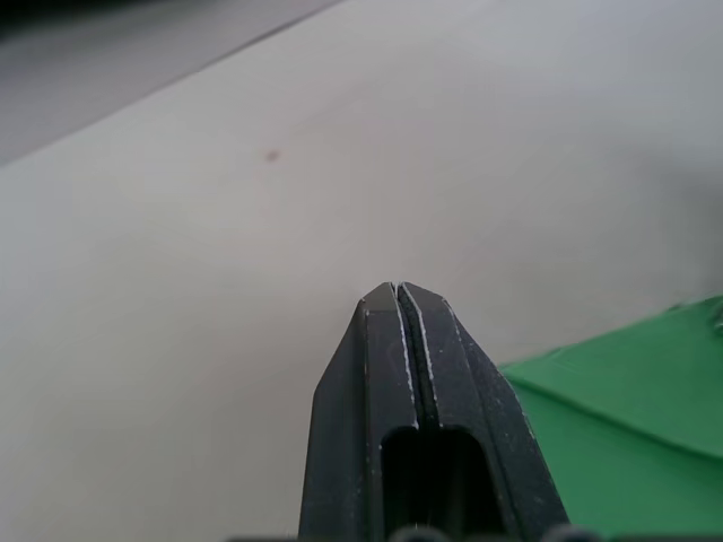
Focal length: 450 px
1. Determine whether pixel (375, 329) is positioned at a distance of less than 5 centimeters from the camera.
No
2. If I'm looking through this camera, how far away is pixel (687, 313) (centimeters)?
~12.8 centimeters
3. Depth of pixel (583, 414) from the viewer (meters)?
~0.104 meters
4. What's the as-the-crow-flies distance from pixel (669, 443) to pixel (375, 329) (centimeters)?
~8.6 centimeters
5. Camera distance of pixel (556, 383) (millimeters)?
~106 millimeters
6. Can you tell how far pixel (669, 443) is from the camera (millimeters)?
~105 millimeters
